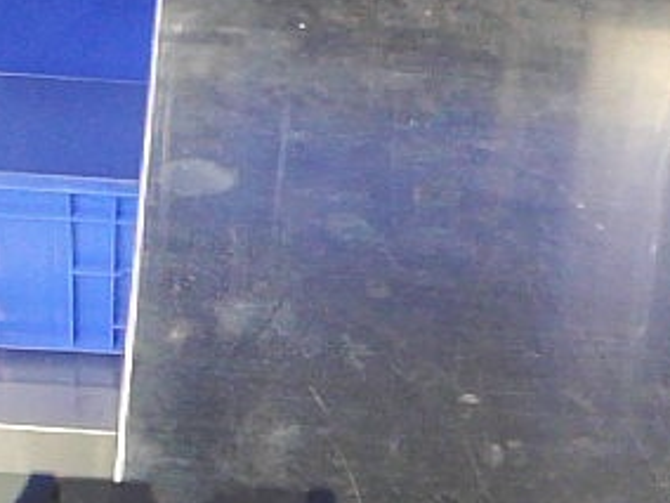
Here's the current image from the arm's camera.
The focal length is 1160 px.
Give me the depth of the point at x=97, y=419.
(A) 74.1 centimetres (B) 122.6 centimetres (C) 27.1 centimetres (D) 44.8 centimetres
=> A
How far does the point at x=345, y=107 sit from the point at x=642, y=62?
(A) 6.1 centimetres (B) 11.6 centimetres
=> B
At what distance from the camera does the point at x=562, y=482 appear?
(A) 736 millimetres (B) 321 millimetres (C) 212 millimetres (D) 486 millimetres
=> B
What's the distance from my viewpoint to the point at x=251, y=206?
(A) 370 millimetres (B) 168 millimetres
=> A
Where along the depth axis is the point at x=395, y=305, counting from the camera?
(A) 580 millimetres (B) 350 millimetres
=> B
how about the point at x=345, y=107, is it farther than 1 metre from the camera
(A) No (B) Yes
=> A
